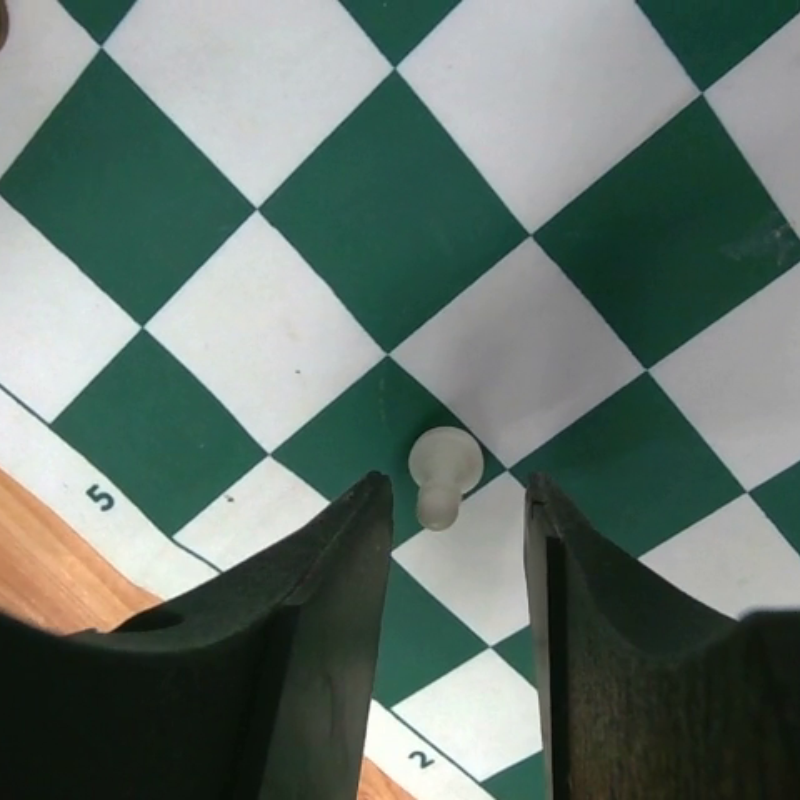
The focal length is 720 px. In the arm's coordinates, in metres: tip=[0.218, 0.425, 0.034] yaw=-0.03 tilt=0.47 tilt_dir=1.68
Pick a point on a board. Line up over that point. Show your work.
Board: at (675, 240)
Going straight down, the gripper lands at: (456, 489)
Offset right in the picture ≈ 0.040 m
Offset up in the picture ≈ 0.051 m
Picture right, in the arm's axes = (cos(yaw), sin(yaw)) = (cos(-0.03), sin(-0.03)) = (1.000, -0.030)
Picture up, in the arm's axes = (-sin(yaw), cos(yaw)) = (0.030, 1.000)
Move = offset right * picture right + offset up * picture up = 0.040 * (1.000, -0.030) + 0.051 * (0.030, 1.000) = (0.042, 0.050) m
Goal = tip + move = (0.218, 0.425) + (0.042, 0.050) = (0.260, 0.475) m
Length of the move = sqrt(0.042^2 + 0.050^2) = 0.065 m
Lined up before moving (within 0.02 m)? 0.065 >= 0.02, so no
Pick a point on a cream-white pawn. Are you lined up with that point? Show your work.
Cream-white pawn: at (445, 459)
Going straight down, the gripper lands at: (456, 489)
Offset right in the picture ≈ -0.002 m
Offset up in the picture ≈ 0.005 m
Picture right, in the arm's axes = (cos(yaw), sin(yaw)) = (cos(-0.03), sin(-0.03)) = (1.000, -0.030)
Picture up, in the arm's axes = (-sin(yaw), cos(yaw)) = (0.030, 1.000)
Move = offset right * picture right + offset up * picture up = -0.002 * (1.000, -0.030) + 0.005 * (0.030, 1.000) = (-0.002, 0.005) m
Goal = tip + move = (0.218, 0.425) + (-0.002, 0.005) = (0.216, 0.430) m
Length of the move = sqrt((-0.002)^2 + 0.005^2) = 0.005 m
Lined up (within 0.02 m)? 0.005 < 0.02, so yes
